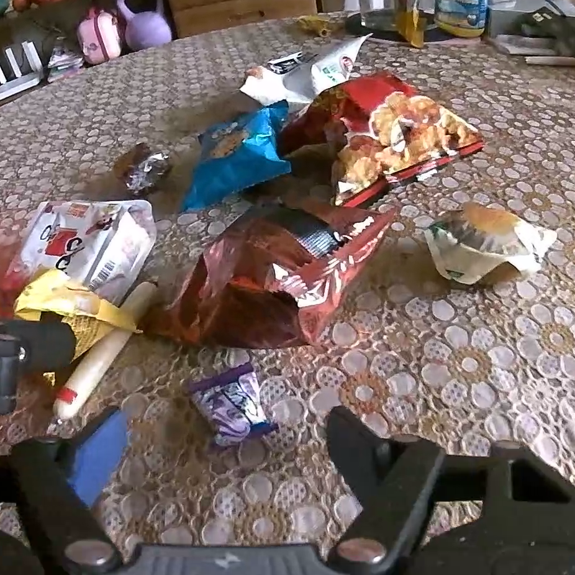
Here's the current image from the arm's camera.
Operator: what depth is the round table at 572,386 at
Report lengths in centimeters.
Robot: Roughly 15.7 cm
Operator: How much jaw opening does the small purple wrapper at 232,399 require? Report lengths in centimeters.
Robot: Roughly 2.3 cm
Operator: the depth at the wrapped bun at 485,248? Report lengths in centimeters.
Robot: Roughly 17.6 cm
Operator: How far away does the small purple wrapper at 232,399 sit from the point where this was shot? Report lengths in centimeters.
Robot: Roughly 17.8 cm
